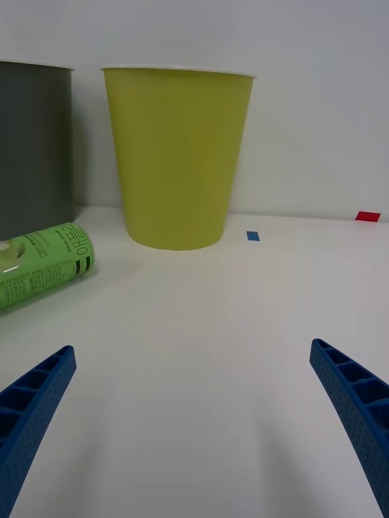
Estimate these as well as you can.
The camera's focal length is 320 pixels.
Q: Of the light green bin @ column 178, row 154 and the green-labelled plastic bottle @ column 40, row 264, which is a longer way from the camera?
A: the light green bin
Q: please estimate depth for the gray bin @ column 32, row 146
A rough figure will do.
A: 41 cm
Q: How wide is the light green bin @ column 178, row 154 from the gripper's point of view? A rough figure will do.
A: 17 cm
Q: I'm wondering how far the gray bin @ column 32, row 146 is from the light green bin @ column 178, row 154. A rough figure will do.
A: 20 cm
